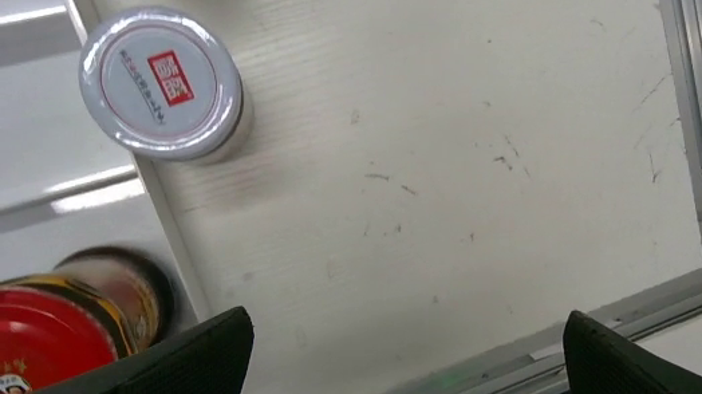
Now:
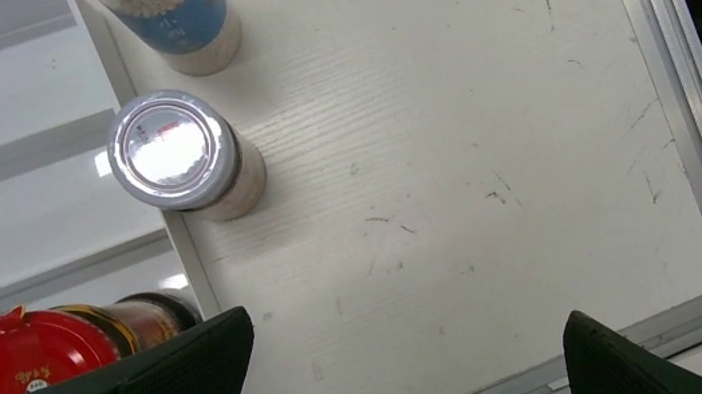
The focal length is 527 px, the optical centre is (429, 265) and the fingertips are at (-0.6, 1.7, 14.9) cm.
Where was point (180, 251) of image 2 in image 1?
[155, 204]
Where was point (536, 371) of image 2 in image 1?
[523, 342]
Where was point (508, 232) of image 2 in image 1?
[512, 201]
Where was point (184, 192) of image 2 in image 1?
[179, 143]
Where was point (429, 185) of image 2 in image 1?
[435, 143]
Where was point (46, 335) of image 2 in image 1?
[17, 320]
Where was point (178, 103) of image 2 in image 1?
[178, 28]
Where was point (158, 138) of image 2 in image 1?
[149, 70]
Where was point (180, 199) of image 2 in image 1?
[172, 150]
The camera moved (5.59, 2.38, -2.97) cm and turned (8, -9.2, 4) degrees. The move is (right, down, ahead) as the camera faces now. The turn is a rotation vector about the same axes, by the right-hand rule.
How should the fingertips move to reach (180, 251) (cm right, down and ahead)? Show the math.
Match in image 1: (155, 204)
Lens distortion: small
With the camera's turn undone = (155, 204) rotated by (-8, 9.2, -4) degrees = (255, 295)
Shift in x = 255 - 180 = 75 px
Pixels from centre = 255 - 429 = -174 px
Depth = (focal length · move right - pixels from centre · move ahead) / shift = (527 · 5.59 - (-174) · (-2.97)) / 75 = (2945.93 - 516.78) / 75 = 2429.15 / 75 = 32.4 cm
Right of the camera ≈ -15.5 cm
Down from the camera ≈ -0.9 cm
From the fingertips = (right, down, depth) - fingertips = (-15.5, -0.9, 32.4) - (-0.6, 1.7, 14.9) = (-14.9, -2.6, 17.5) cm
Between the fingers? no
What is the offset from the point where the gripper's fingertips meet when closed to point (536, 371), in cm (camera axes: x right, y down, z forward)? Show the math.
Match in image 1: (523, 342)
Lens distortion: small
With the camera's turn undone = (523, 342) rotated by (-8, 9.2, -4) degrees = (627, 414)
Shift in x = 627 - 536 = 91 px
Pixels from centre = 627 - 429 = 198 px
Depth = (focal length · move right - pixels from centre · move ahead) / shift = (527 · 5.59 - 198 · (-2.97)) / 91 = (2945.93 - (-588.06)) / 91 = 3533.99 / 91 = 38.8 cm
Right of the camera = (x - centre x) · depth / focal length = (536 - 429) · 38.8 / 527 = 7.9 cm
Down from the camera = (y - centre y) · depth / focal length = (371 - 265) · 38.8 / 527 = 7.8 cm
From the fingertips = (right, down, depth) - fingertips = (7.9, 7.8, 38.8) - (-0.6, 1.7, 14.9) = (8.5, 6.1, 23.9) cm
Between the fingers? no
